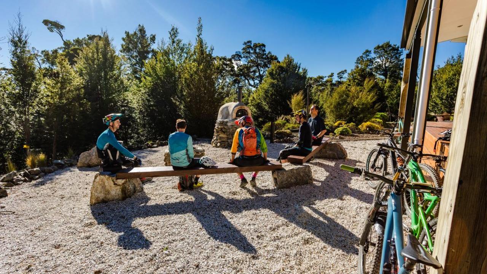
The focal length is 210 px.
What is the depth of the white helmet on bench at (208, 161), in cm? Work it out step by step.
Edge pixels: (199, 158), (215, 164)
Physical span ≈ 33.3 cm
Span in pixels = √((215 − 199)² + (164 − 158)²) = 17 px
Depth = focal length × physical span ÷ span in pixels = 210 × 33.3 ÷ 17 = 411.4 cm
